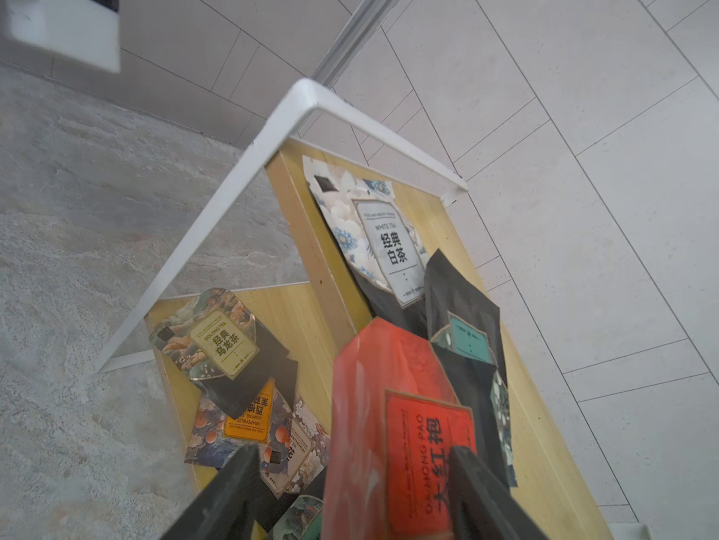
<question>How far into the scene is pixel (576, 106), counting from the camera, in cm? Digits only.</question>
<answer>40.7</answer>
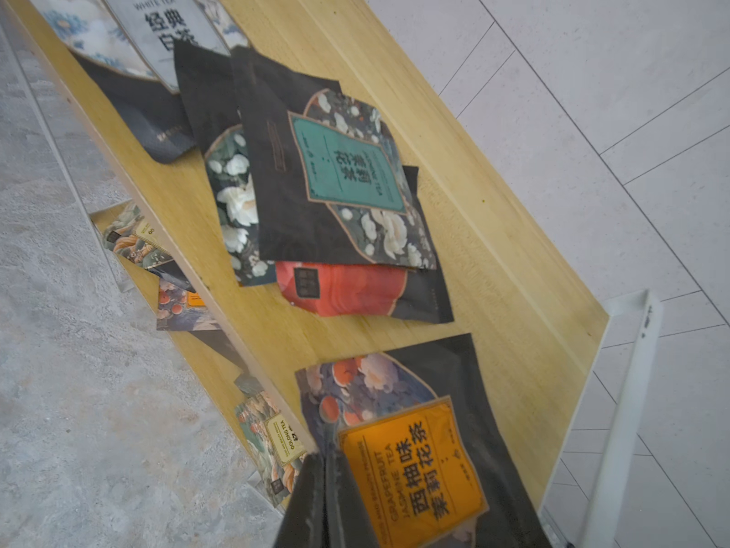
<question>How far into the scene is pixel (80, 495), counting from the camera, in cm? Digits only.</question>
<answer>27.1</answer>
